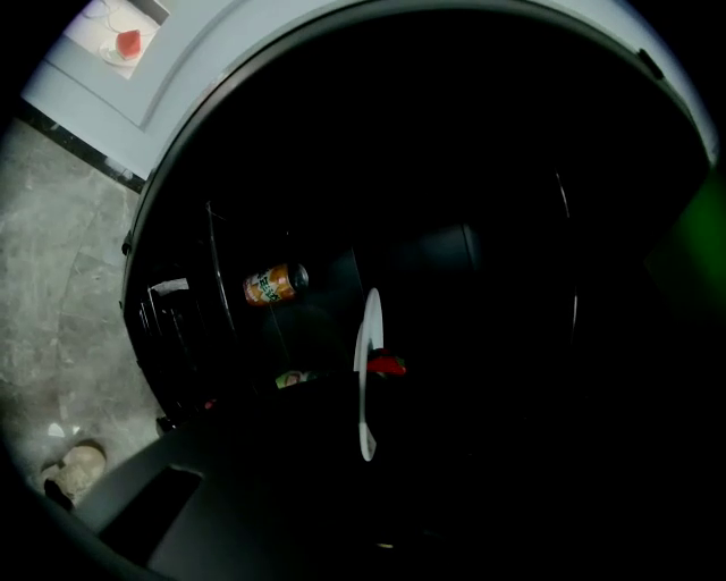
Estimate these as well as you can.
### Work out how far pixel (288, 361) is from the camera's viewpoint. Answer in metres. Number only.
0.348

